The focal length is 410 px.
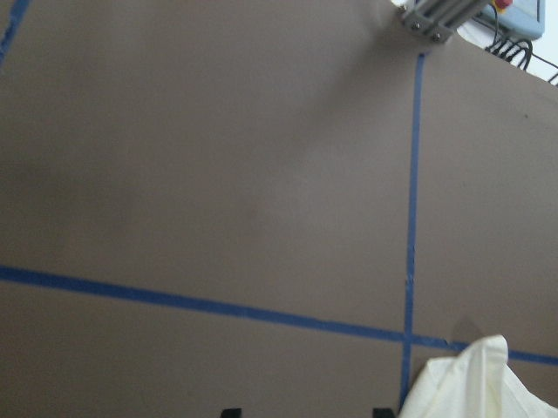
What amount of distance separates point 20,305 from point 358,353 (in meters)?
0.266

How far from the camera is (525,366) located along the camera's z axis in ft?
1.414

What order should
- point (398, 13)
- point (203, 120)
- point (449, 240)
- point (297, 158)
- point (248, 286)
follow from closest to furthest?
point (248, 286) < point (203, 120) < point (297, 158) < point (449, 240) < point (398, 13)

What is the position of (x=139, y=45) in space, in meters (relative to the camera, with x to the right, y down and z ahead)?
(-0.121, -0.144, 0.351)

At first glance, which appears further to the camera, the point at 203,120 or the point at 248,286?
the point at 203,120

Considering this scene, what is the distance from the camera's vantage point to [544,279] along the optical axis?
1.567 feet

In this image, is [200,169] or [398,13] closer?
[200,169]

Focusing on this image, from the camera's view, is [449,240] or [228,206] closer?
[228,206]

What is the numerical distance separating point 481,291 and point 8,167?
45.0 cm

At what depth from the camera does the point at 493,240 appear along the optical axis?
460 millimetres

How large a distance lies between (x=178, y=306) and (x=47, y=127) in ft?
0.550

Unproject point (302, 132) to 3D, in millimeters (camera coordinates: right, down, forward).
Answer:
(23, -77, 395)

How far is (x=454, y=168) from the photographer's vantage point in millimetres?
464

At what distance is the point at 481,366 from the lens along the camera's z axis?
401mm

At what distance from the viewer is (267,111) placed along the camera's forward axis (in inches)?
15.14

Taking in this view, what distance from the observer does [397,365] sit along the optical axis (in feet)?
1.215

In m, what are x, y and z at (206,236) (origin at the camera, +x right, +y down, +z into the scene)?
(-0.060, 0.020, 0.331)

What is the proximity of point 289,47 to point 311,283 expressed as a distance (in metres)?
0.239

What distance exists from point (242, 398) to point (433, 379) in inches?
7.29

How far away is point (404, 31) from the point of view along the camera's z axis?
0.489 meters

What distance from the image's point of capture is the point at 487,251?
45.3cm

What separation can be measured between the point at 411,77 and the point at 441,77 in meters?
0.050

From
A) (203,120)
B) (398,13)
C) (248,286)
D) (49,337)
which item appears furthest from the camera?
(398,13)
